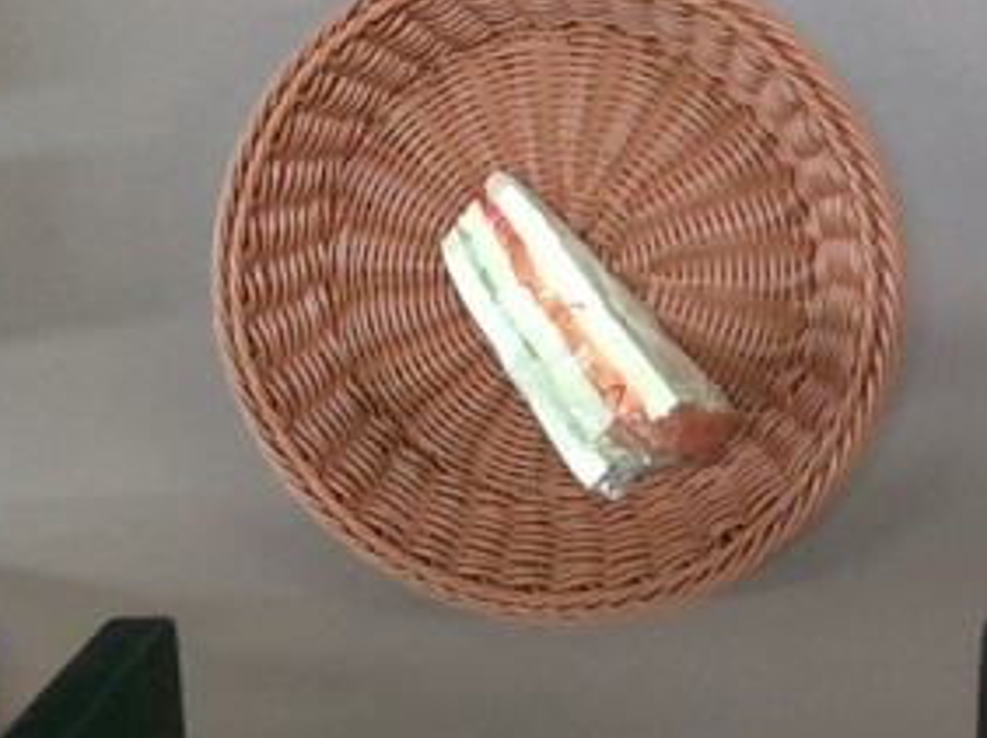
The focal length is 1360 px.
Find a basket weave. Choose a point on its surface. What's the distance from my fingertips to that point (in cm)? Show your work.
Where the fingertips would meet: pixel (591, 641), depth ≈ 16.3 cm
Basket weave: pixel (600, 68), depth ≈ 60.5 cm
Ahead = object depth - fingertip depth = 60.5 - 16.3 = 44.2 cm
Right of the fingertips ≈ -2.9 cm
Down from the fingertips ≈ -11.4 cm
Total distance = sqrt(ahead^2 + right^2 + down^2) = sqrt(44.2^2 + (-2.9)^2 + (-11.4)^2) = 45.7 cm
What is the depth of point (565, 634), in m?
0.64
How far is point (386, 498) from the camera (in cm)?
60.6
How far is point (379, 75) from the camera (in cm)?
59.9
